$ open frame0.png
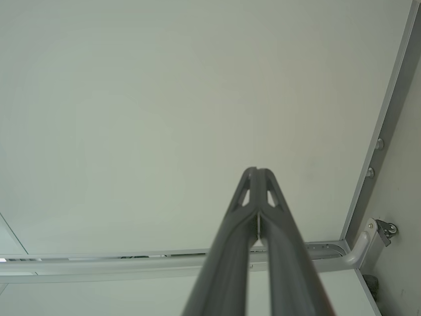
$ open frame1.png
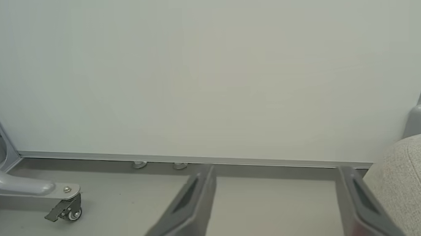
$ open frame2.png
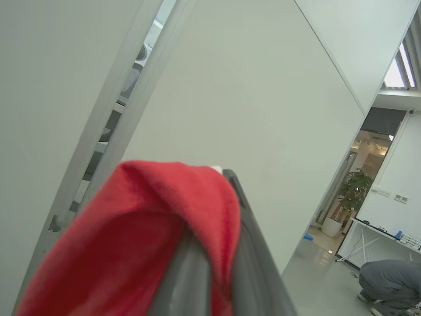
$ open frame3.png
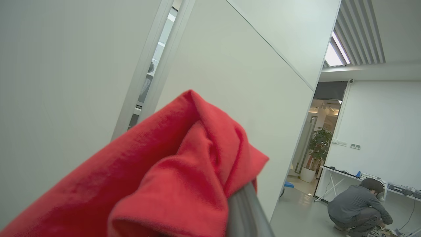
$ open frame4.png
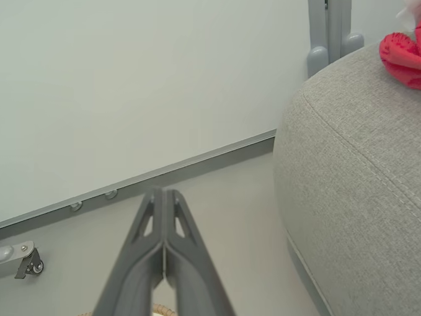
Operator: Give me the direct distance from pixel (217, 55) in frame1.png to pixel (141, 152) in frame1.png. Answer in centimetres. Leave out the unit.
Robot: 32
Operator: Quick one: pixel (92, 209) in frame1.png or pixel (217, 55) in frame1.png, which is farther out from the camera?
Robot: pixel (92, 209) in frame1.png
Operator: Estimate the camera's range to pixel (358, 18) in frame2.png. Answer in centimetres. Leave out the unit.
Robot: 75
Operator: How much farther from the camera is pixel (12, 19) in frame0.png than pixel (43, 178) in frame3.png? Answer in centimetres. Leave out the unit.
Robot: 16
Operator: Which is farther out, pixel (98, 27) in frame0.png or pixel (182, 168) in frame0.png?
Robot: pixel (182, 168) in frame0.png
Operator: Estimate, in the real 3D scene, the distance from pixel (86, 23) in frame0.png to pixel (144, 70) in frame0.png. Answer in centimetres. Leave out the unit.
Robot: 14
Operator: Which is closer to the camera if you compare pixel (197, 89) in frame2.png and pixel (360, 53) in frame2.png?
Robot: pixel (197, 89) in frame2.png
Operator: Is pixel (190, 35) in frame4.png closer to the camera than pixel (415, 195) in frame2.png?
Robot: yes
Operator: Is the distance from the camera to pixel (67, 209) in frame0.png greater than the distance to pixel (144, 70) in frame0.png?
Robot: yes
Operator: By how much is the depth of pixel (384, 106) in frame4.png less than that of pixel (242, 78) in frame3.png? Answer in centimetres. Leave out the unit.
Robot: 39
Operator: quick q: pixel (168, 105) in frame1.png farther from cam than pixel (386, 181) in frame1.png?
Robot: yes
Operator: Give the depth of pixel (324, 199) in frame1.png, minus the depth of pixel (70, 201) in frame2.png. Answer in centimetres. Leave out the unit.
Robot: 22
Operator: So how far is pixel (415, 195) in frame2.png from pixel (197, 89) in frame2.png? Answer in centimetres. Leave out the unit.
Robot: 402
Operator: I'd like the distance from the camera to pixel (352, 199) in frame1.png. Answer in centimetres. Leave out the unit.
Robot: 8
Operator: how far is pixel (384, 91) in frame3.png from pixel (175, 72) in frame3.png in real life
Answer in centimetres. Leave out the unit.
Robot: 460
